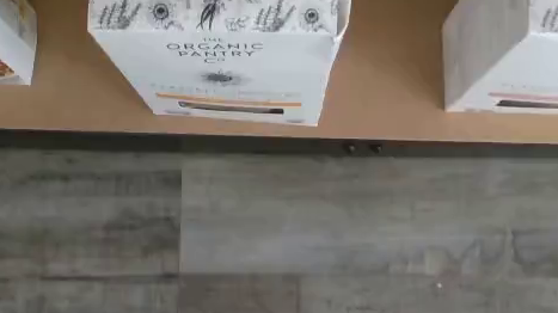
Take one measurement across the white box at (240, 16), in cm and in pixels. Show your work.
Actual span ≈ 12.2 cm
Endpoints: (90, 9), (347, 21)
Apparent span = √((347 - 90)² + (21 - 9)²) = 257 px
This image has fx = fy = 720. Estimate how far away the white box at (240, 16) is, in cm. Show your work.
Depth = focal length × actual span / apparent span = 720 × 12.2 / 257 = 34.2 cm
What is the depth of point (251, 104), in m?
0.462
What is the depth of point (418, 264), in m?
0.568
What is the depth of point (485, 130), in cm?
51.3
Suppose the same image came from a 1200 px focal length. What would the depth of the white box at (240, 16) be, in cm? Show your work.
Depth = focal length × actual span / apparent span = 1200 × 12.2 / 257 = 57.0 cm
